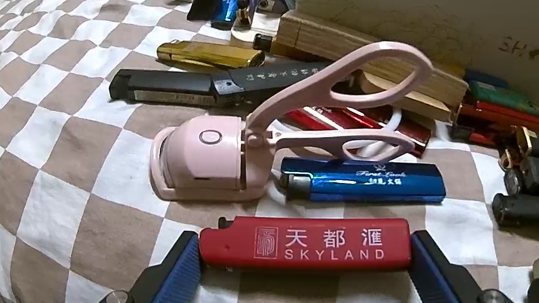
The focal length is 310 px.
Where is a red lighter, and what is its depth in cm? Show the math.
Pixel: (305, 244)
Edge pixels: (304, 270), (305, 218)
Apparent size = √((305 − 304)² + (270 − 218)²) = 52 px
Actual size ≈ 1.9 cm
Depth = focal length × actual size ÷ apparent size = 310 × 1.9 ÷ 52 = 11.3 cm
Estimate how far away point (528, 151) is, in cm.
15.1
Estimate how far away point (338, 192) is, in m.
0.14
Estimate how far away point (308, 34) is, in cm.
16.9
